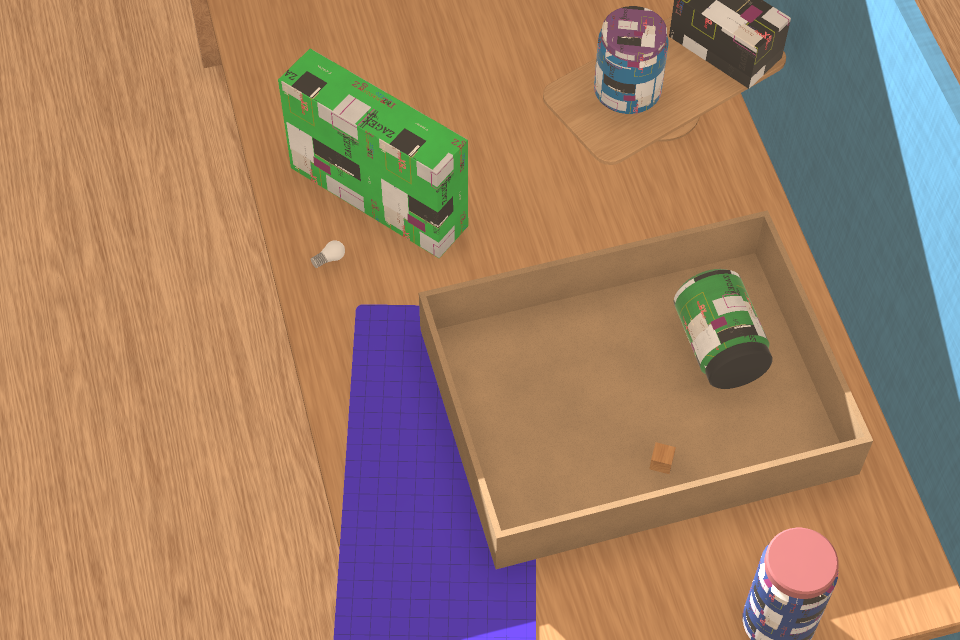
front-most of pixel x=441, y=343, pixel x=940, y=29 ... pixel x=441, y=343
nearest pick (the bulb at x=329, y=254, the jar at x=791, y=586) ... the jar
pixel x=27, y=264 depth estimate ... 269 cm
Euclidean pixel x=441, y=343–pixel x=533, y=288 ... 12 cm
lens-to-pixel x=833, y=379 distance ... 182 cm
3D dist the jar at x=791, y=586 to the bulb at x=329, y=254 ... 66 cm
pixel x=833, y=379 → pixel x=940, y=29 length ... 133 cm
